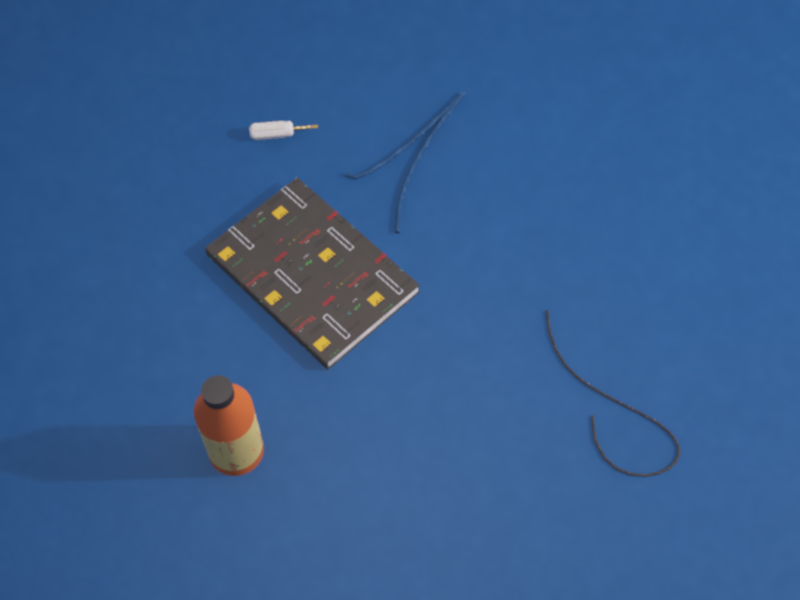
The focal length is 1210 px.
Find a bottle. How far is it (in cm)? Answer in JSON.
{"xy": [228, 426], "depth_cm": 116.3}
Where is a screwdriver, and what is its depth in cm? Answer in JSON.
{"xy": [274, 130], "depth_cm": 145.9}
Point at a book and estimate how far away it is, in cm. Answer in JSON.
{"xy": [312, 272], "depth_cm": 136.0}
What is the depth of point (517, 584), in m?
1.199
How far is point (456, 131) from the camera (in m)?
1.478
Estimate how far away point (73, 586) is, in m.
1.200
